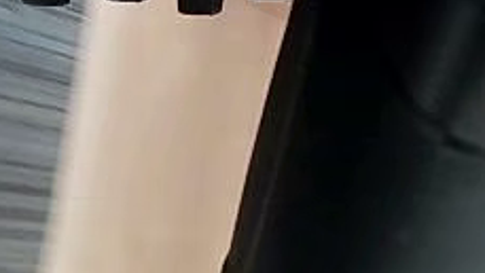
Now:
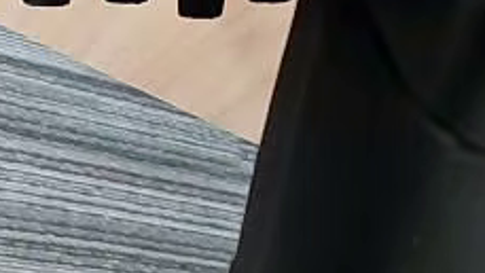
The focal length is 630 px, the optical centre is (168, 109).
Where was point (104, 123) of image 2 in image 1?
out of view
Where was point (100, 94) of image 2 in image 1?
out of view
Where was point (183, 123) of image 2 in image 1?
out of view
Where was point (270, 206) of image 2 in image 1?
on the gripper
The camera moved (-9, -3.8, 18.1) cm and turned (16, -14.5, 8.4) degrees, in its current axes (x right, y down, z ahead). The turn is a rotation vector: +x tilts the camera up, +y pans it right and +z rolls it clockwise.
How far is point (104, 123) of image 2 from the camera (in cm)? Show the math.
Match in image 1: out of view, so can't triangulate
Depth by eye ≈ 54.3 cm
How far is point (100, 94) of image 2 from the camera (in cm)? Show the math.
Match in image 1: out of view, so can't triangulate
Depth by eye ≈ 55.1 cm
